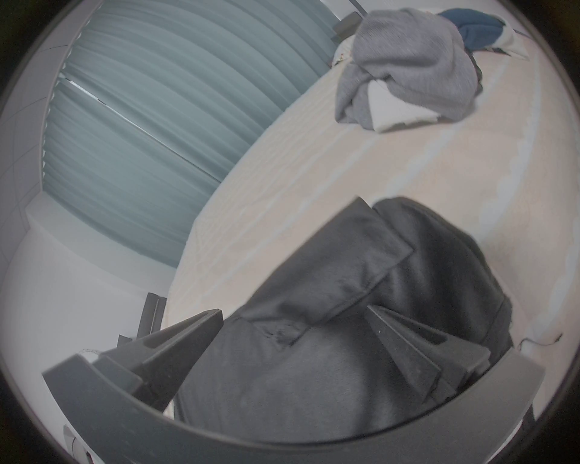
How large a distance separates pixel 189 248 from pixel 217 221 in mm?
380

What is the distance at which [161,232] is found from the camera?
155.0 cm

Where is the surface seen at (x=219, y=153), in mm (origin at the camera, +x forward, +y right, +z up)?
(1136, -575, 645)

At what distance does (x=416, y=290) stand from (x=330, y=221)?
9.1 cm

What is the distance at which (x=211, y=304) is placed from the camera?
264 mm

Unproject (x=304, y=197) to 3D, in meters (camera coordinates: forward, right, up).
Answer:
(0.214, 0.020, 0.048)

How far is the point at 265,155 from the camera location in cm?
50.1

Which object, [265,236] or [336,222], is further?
[265,236]

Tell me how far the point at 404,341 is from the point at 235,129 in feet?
4.522

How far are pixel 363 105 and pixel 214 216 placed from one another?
627 mm

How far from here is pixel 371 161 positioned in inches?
6.13

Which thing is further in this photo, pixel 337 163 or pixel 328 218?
pixel 337 163

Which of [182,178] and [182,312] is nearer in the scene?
[182,312]

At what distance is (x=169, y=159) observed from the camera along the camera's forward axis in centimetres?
106.4

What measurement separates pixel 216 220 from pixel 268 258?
0.439m

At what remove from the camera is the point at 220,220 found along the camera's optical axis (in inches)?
19.37

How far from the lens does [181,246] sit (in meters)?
1.763

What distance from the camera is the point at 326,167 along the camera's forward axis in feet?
0.696

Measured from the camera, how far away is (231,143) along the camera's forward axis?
1.100m

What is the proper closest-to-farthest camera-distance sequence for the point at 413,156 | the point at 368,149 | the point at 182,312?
the point at 413,156 < the point at 368,149 < the point at 182,312

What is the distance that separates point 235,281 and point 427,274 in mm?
239

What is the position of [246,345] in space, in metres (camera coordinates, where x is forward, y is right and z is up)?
(0.140, -0.046, -0.120)

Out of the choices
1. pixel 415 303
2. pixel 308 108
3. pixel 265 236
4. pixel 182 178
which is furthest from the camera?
pixel 182 178
